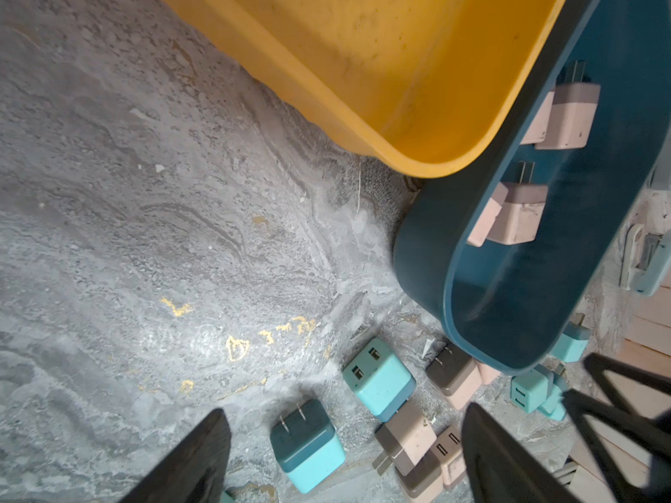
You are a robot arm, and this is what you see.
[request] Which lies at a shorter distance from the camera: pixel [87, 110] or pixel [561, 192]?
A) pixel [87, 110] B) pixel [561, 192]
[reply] A) pixel [87, 110]
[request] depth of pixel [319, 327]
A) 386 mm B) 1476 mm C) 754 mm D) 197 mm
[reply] D) 197 mm
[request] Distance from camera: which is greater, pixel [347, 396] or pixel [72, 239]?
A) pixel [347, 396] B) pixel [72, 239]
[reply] A) pixel [347, 396]
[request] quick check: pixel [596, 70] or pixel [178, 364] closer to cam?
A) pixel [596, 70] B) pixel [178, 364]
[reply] B) pixel [178, 364]
